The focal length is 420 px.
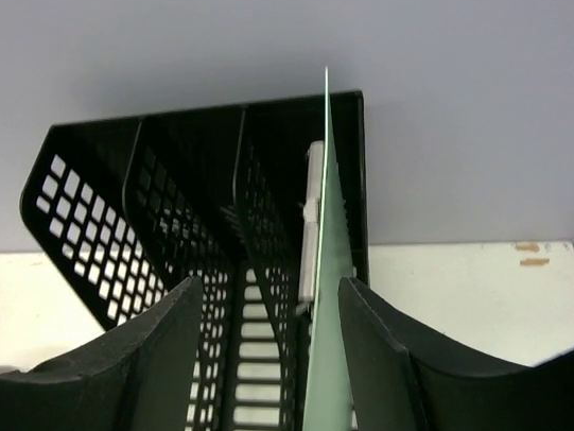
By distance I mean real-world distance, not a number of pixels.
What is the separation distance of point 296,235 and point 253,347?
14.6 cm

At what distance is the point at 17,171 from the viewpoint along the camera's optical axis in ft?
1.435

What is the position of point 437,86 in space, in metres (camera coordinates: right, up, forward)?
(0.113, 0.097, 0.317)

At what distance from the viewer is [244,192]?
0.285m

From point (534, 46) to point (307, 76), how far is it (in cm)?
15.4

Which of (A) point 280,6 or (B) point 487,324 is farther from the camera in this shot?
(B) point 487,324

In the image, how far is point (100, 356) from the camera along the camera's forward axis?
7.8 cm

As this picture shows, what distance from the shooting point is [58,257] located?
0.333 meters

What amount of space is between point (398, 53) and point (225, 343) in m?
0.361

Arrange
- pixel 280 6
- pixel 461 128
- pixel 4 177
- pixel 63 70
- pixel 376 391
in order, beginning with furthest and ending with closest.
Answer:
pixel 4 177, pixel 461 128, pixel 63 70, pixel 280 6, pixel 376 391

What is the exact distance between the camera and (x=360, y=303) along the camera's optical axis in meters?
0.116

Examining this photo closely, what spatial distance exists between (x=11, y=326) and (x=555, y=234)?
70.8 centimetres

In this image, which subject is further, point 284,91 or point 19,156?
point 19,156

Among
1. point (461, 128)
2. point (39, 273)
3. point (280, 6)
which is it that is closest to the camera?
point (280, 6)

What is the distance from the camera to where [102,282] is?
1.266ft

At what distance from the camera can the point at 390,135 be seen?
0.364m

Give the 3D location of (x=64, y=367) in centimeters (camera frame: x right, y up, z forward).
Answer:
(-3.9, -2.6, 7.0)

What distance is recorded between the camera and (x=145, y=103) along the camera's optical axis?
347 millimetres

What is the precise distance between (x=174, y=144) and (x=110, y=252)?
13.5 cm

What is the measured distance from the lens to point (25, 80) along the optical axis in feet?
1.081

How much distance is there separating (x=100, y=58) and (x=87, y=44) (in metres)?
0.013

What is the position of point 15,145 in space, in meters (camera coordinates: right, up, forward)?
(-0.267, 0.068, 0.400)

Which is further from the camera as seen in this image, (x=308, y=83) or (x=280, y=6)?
(x=308, y=83)
